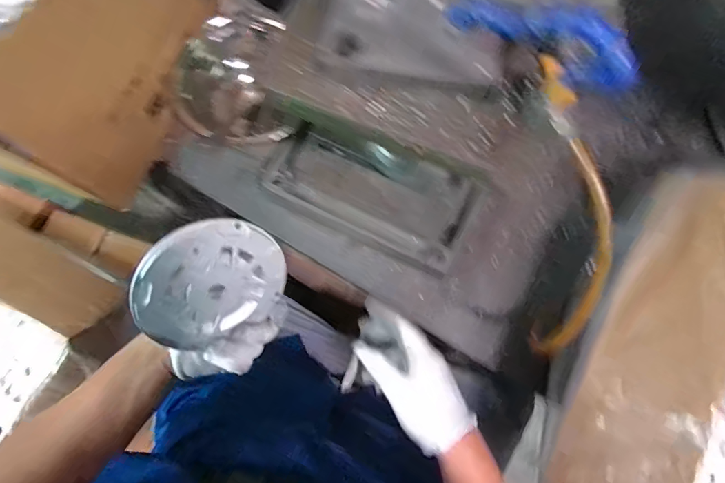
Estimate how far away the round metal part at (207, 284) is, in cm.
40.7
